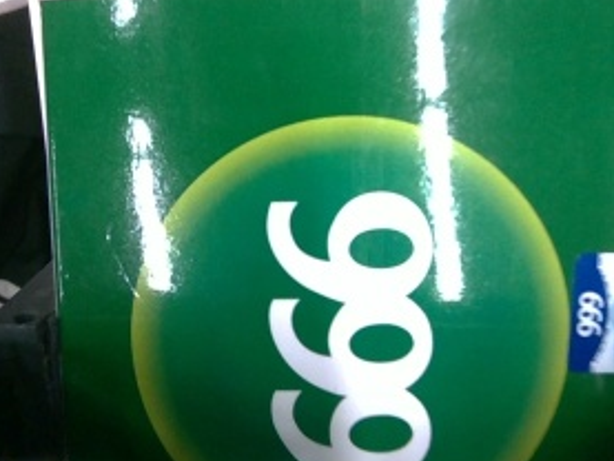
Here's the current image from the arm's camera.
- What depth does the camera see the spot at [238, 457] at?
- About 67 millimetres
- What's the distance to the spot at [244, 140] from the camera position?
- About 61 millimetres
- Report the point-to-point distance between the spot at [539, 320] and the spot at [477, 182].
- About 21 millimetres
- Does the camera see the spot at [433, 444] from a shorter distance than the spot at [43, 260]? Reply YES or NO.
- YES
